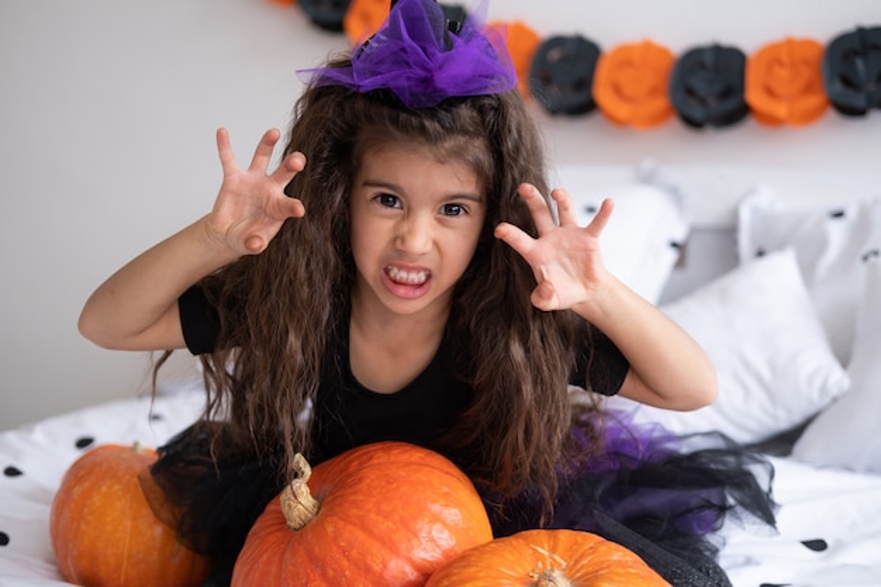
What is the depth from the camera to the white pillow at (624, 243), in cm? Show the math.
Opposite edges: (653, 183), (653, 304)
Physical size across the view ≈ 24.7 cm
Size in the image = 304 - 183 = 121 px
Focal length ≈ 950 px
Distance from the camera = focal length * physical size / size in the image = 950 * 24.7 / 121 = 193.9 cm
